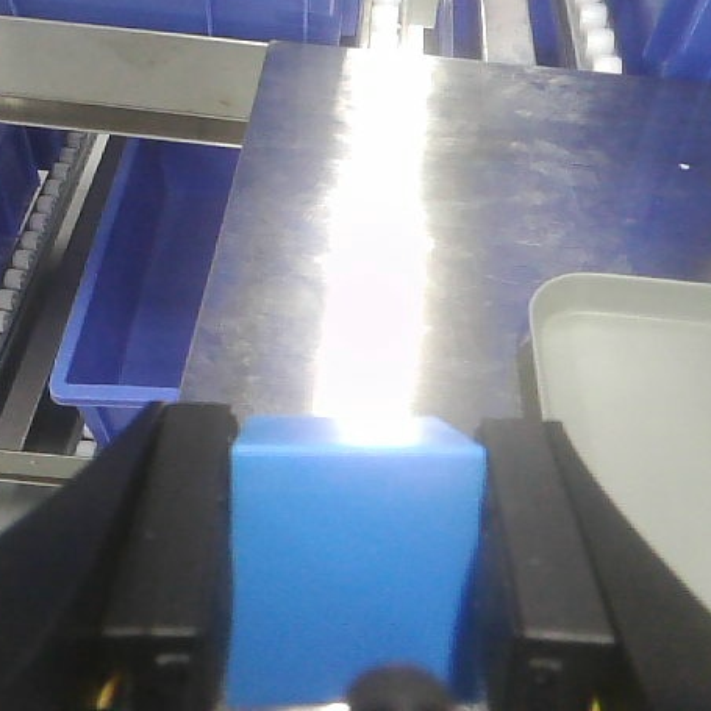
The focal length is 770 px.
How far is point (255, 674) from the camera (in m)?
0.10
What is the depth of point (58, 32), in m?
0.54
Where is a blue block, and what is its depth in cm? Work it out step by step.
Position in the image: (357, 527)
Opposite edges: (353, 677), (359, 427)
Size in the image = √((359 − 353)² + (677 − 427)²) = 250 px
True size ≈ 3.2 cm
Distance = focal length × true size / size in the image = 770 × 3.2 / 250 = 9.9 cm
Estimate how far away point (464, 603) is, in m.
0.10
